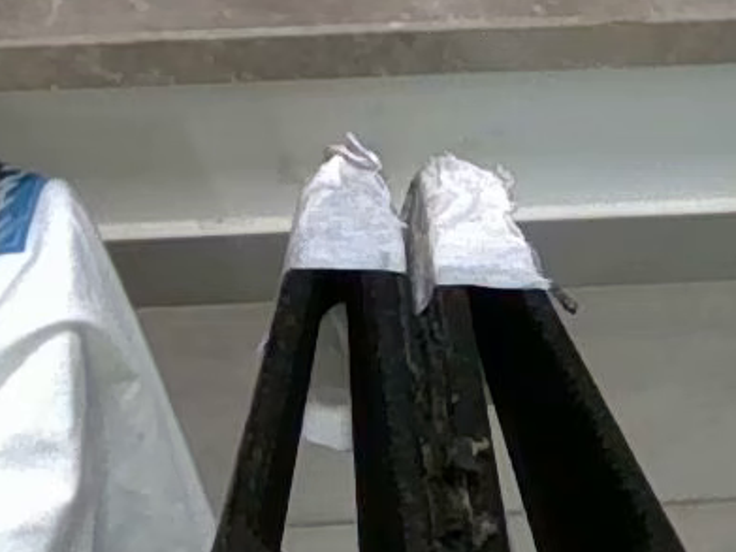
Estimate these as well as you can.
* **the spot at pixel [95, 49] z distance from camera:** 84 centimetres
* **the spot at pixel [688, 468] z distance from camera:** 92 centimetres
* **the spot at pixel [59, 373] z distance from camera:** 47 centimetres
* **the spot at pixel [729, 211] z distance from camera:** 102 centimetres
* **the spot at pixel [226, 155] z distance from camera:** 95 centimetres
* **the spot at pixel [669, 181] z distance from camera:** 101 centimetres
